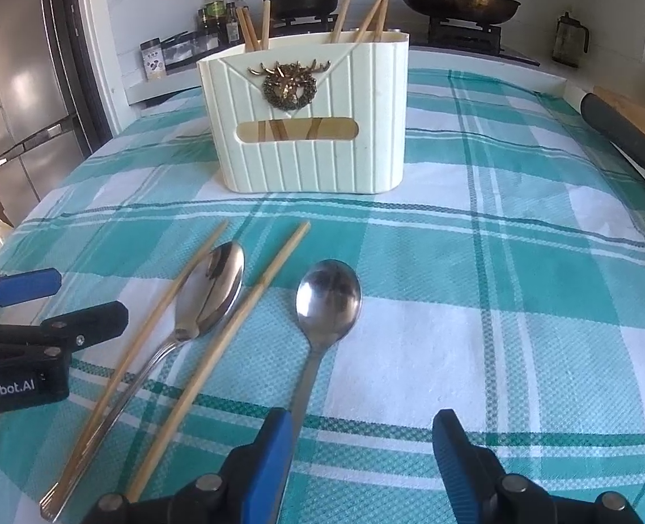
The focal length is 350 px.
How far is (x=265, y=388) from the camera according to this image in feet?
0.525

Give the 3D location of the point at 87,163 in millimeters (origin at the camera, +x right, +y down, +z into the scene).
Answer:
(-410, -188, 490)

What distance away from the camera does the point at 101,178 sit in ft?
1.348

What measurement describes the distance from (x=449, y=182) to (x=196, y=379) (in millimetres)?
247

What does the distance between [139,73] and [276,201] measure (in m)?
0.833

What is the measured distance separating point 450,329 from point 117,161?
0.510m

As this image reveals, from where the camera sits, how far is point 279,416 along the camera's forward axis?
104 mm

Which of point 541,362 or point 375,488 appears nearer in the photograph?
point 375,488

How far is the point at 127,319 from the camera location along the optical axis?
6.40 inches

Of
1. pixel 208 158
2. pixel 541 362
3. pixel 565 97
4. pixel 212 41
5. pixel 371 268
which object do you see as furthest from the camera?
pixel 212 41

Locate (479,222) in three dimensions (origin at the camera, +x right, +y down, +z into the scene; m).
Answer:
(0.116, -0.033, 0.241)

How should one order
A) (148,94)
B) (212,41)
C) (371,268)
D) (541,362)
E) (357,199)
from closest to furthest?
(541,362) < (371,268) < (357,199) < (148,94) < (212,41)

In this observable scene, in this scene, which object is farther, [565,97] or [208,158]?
[565,97]

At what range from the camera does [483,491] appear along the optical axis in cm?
6.2

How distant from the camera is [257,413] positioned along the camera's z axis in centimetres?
15.1

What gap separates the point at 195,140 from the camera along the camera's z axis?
17.09 inches

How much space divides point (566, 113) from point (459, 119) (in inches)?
10.87

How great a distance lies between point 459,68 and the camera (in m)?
0.578

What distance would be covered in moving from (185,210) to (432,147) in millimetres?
249

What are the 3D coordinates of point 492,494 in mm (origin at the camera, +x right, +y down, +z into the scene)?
(39, 53, 60)

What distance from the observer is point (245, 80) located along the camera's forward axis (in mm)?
229

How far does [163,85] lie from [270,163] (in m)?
0.690

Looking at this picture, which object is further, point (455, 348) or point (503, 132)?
point (503, 132)
